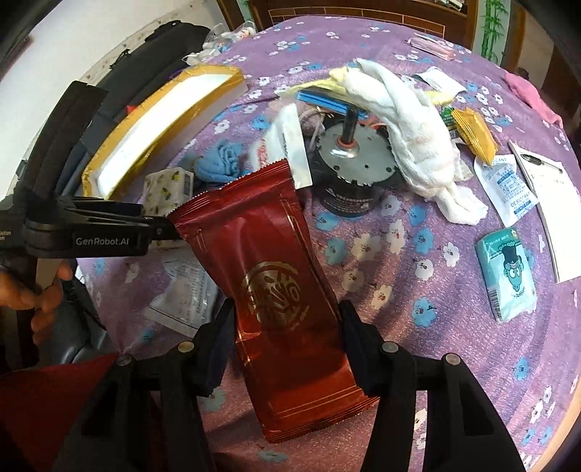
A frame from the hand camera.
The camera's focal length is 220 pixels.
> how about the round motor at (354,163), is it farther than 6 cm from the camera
Yes.
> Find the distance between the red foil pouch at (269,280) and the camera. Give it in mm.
About 113 mm.
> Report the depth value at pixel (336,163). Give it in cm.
About 13.4 cm.
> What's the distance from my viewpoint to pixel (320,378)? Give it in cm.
About 10.4 cm.
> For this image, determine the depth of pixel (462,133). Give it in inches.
About 6.3 in.
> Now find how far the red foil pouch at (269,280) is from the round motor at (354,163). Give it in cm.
About 9.0 cm.
